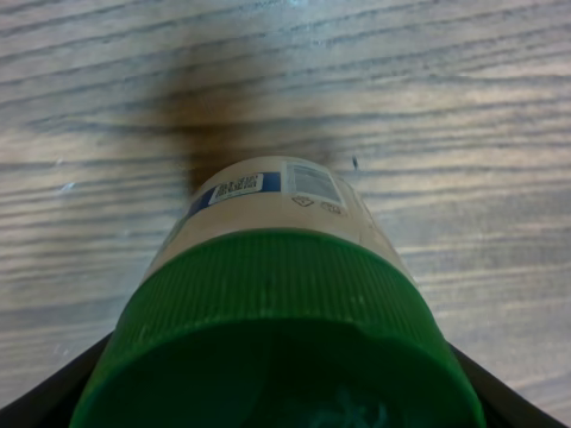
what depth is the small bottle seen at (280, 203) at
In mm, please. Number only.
78
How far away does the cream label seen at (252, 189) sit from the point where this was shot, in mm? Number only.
87
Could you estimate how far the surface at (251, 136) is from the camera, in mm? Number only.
143
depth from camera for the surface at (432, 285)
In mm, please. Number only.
179
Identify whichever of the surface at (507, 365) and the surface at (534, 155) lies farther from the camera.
surface at (507, 365)
